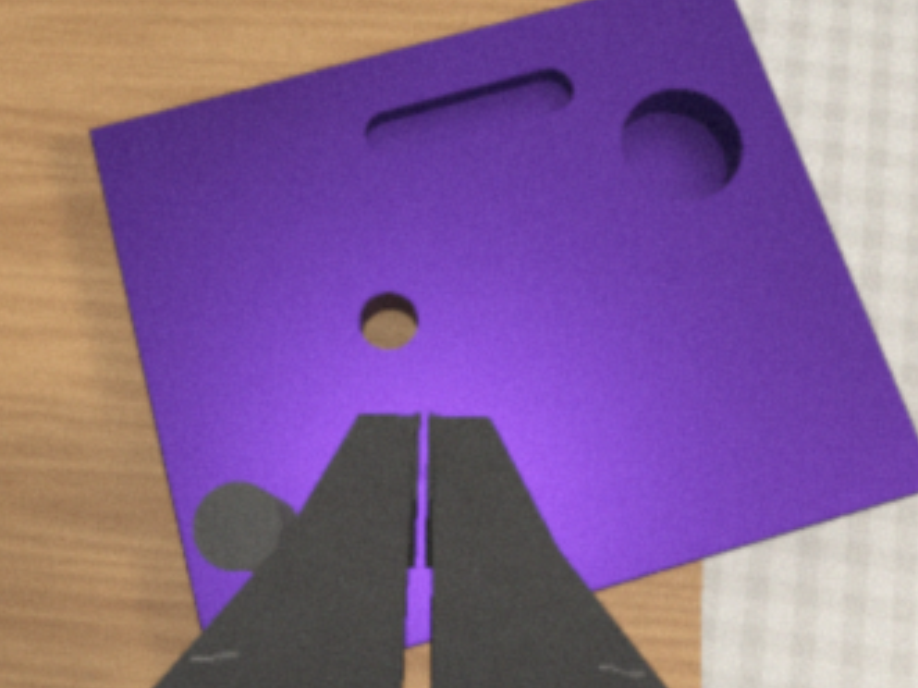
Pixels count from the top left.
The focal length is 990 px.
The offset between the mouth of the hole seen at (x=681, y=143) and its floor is 1.0cm.
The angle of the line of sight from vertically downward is 13 degrees.
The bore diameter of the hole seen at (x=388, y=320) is 1.0cm.
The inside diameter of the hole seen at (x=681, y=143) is 2.1cm.
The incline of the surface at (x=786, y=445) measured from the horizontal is 0 degrees.
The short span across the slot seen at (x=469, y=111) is 0.9cm.
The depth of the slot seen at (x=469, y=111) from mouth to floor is 0.5cm.
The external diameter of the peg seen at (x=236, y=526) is 1.2cm.
